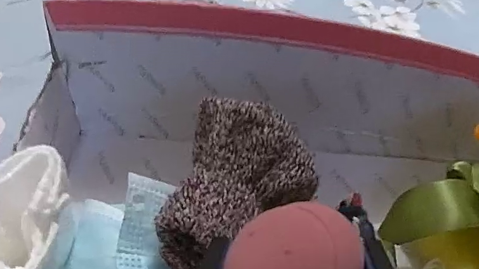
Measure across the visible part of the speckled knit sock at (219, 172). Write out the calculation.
True size ≈ 6.0 cm
Edges: (158, 213), (291, 126)
Apparent size = √((291 - 158)² + (213 - 126)²) = 159 px
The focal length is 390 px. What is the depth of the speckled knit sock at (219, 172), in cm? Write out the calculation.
Depth = focal length · true size / apparent size = 390 · 6.0 / 159 = 14.7 cm
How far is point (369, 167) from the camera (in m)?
0.230
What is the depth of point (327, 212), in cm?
10.8
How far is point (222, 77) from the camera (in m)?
0.180
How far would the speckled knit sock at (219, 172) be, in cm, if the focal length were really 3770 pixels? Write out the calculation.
Depth = focal length · true size / apparent size = 3770 · 6.0 / 159 = 142.3 cm
